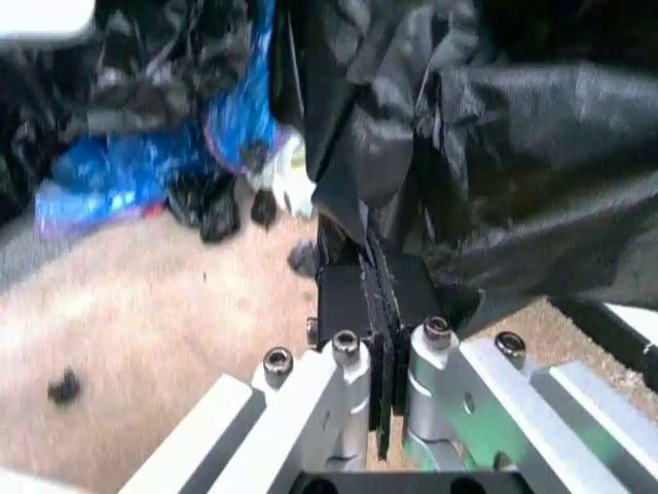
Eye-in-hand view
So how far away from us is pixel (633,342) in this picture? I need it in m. 0.493 m.
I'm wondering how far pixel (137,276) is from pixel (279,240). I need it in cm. 25.9 cm.
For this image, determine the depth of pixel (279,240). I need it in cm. 64.1 cm.
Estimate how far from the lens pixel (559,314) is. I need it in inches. 22.2 in.
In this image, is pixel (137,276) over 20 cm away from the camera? Yes.
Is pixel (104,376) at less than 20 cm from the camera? No.
